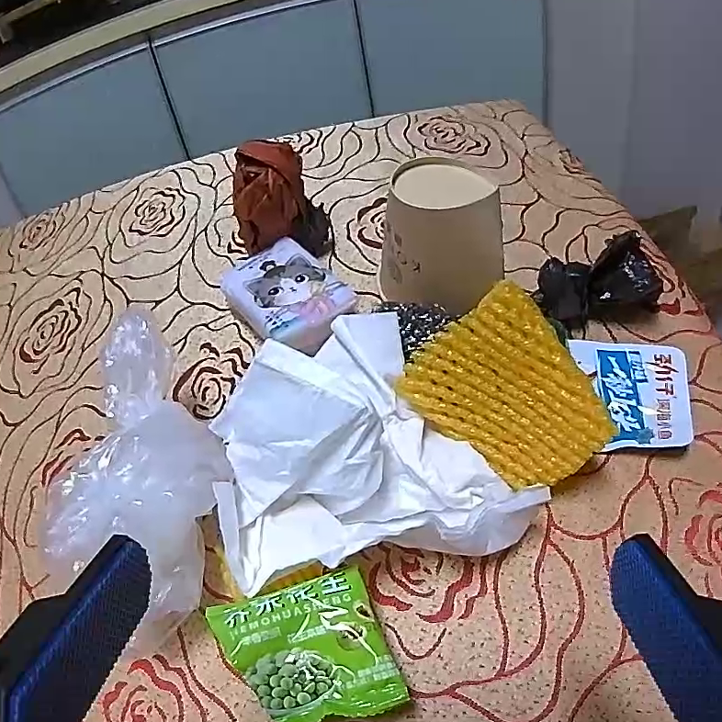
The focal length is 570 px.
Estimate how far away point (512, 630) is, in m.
0.202
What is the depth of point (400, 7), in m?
0.850
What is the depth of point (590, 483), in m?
0.236
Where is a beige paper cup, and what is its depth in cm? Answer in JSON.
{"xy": [446, 245], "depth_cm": 25.0}
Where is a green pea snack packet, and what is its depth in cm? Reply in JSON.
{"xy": [309, 648], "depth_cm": 17.9}
